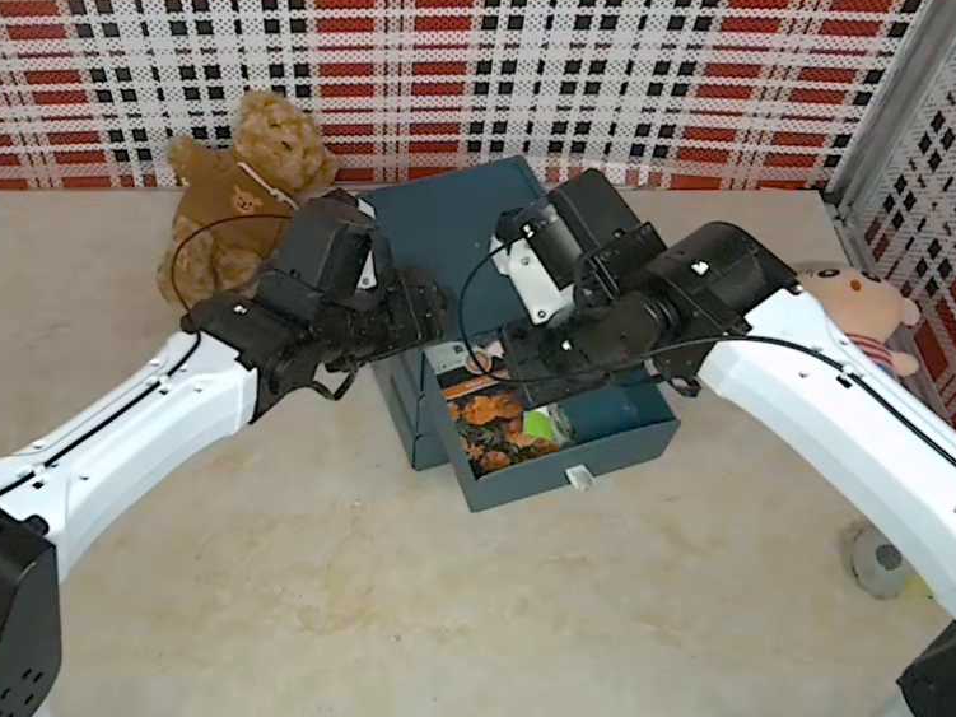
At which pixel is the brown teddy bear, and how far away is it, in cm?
(238, 199), 112.0 cm
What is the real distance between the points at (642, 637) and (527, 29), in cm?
67.8
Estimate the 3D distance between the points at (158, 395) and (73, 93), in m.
0.731
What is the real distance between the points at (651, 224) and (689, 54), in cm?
63.6
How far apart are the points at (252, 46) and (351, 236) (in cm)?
53.6
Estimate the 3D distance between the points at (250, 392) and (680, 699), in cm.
52.8
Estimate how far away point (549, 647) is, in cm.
87.4
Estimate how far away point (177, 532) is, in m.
0.935
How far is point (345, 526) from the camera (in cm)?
94.3
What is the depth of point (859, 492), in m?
0.482
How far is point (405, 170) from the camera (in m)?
1.279
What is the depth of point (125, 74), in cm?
115.1
